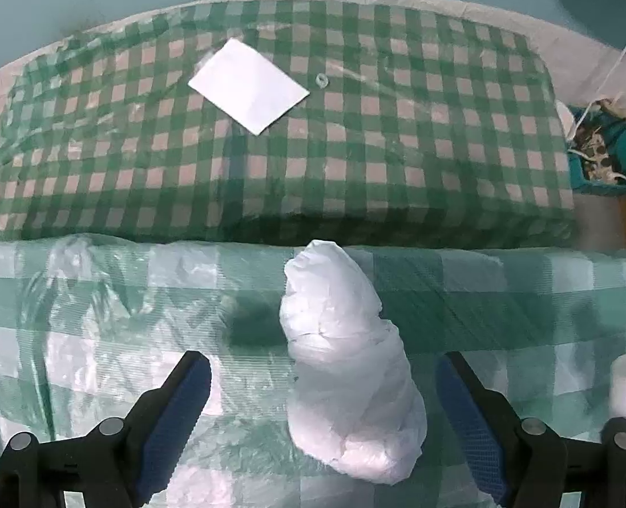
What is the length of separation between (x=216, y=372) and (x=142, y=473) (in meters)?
0.088

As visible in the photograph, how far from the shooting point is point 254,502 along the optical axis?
140mm

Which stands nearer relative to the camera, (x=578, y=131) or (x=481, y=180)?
(x=481, y=180)

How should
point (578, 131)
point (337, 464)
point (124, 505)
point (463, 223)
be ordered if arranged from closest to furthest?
point (124, 505)
point (337, 464)
point (463, 223)
point (578, 131)

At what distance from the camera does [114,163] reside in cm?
52.4

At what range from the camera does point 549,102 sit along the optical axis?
0.516 metres

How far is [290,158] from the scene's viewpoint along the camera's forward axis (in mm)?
509

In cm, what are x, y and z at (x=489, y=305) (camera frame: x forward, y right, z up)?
(15.6, 8.7, -2.5)

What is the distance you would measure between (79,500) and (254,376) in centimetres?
14.6

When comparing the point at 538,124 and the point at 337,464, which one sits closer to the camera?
the point at 337,464

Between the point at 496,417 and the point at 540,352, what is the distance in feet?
0.351

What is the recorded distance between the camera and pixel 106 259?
0.507ft

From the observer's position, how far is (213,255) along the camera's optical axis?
0.157 m

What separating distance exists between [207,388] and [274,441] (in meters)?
0.056

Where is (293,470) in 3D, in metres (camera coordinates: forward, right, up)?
(0.143, -0.010, -0.103)

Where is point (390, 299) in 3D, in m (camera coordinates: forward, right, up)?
(0.155, 0.035, -0.020)

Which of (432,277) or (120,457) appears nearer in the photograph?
(120,457)

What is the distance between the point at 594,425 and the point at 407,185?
418 millimetres

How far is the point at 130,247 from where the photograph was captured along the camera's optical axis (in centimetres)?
15.7

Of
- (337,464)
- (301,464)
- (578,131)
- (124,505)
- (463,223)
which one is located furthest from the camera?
(578,131)

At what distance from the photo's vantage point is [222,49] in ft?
1.730

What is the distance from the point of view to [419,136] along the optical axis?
531 millimetres

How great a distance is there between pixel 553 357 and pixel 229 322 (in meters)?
0.170
